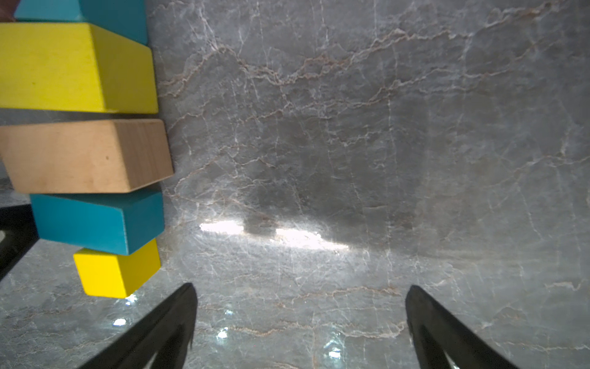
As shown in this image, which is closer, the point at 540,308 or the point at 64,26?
the point at 64,26

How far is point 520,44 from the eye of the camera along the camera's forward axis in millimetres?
87

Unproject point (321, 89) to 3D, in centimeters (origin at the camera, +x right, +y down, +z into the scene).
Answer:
(1.1, -4.0, 10.0)

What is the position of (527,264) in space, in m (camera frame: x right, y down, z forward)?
(0.122, 0.042, 0.110)

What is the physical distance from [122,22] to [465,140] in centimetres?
16.2

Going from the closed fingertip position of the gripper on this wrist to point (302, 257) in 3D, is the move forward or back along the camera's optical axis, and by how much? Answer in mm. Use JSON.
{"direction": "forward", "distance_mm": 27}

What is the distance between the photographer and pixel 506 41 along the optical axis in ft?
0.287

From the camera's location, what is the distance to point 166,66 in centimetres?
10.5

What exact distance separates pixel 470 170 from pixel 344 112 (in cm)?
6.6

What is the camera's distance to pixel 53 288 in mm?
150

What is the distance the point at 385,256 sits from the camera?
0.383 ft

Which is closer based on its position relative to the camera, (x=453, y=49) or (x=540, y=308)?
(x=453, y=49)

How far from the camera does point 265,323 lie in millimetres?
138

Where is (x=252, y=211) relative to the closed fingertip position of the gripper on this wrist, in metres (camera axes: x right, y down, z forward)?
(-0.027, -0.034, 0.023)

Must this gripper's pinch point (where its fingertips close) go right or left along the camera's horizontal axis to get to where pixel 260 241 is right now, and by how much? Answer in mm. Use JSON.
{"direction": "left", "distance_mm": 23}

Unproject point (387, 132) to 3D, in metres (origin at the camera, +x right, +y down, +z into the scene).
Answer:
(0.044, -0.021, 0.101)

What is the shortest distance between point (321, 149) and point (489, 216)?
0.091 metres

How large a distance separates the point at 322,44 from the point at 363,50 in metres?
0.019

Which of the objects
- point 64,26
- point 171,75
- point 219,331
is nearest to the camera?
point 64,26

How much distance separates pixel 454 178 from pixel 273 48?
0.349 ft

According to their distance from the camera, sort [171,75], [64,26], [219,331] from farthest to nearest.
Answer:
[219,331] → [171,75] → [64,26]

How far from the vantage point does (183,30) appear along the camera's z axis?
10.0 centimetres

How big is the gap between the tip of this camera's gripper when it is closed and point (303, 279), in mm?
32

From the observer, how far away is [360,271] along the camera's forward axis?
12.1 centimetres

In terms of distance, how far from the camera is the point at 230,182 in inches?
4.56

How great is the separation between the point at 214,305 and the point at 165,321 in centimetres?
7.1

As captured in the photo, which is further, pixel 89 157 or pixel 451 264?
pixel 451 264
